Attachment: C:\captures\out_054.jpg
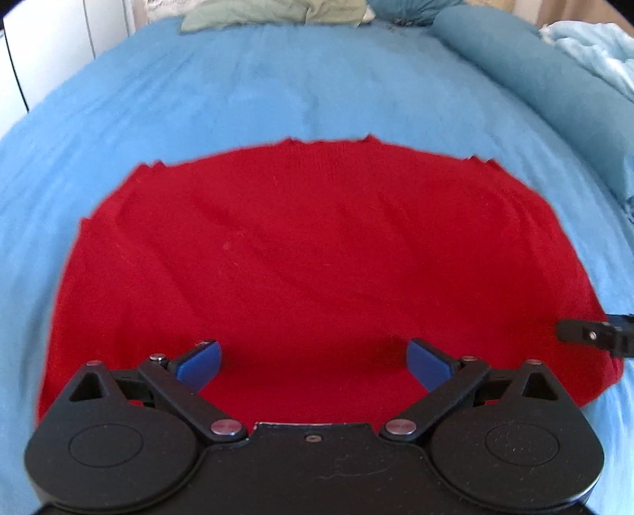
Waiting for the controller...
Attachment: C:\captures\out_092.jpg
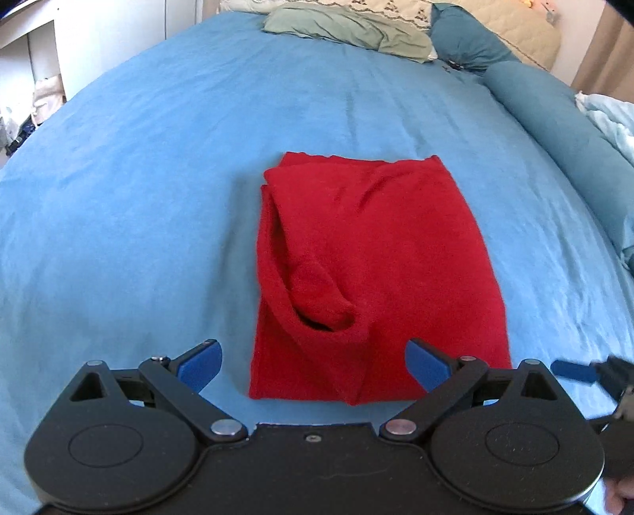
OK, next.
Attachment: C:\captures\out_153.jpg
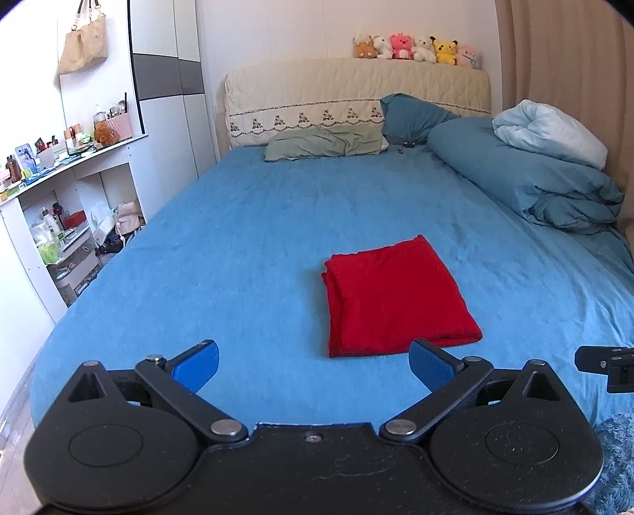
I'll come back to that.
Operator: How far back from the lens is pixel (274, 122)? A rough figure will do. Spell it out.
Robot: One hundred sixty-three centimetres.
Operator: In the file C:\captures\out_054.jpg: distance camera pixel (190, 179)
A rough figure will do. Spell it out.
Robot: Twenty-two centimetres.
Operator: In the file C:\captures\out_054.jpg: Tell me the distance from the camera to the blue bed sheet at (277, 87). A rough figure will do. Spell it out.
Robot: Thirty-three centimetres.
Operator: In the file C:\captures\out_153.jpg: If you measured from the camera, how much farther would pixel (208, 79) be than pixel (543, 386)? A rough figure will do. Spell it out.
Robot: One hundred fifty-three centimetres.
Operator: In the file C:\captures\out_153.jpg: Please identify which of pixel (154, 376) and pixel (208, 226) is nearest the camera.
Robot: Pixel (154, 376).
